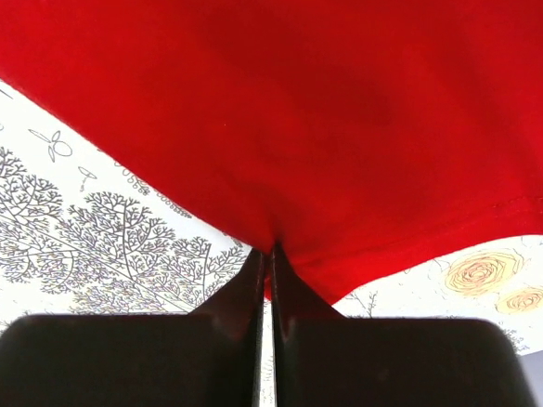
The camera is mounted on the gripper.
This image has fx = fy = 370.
Input: What is the depth value of the surface at [291, 9]? (Unit: cm) Round it.
Output: 9 centimeters
Input: How far into the scene is the surface at [13, 126], counting from the camera? (Unit: cm) Round it.
Output: 11 centimeters
Input: depth of the surface at [204, 156]
(Unit: cm) Round it.
Output: 12 centimeters
Input: Is the surface at [453, 228] farther from the camera than the surface at [53, 383]? Reply YES or NO.
Output: YES
Input: i need the depth for the surface at [96, 230]
(Unit: cm) Round it.
Output: 14 centimeters
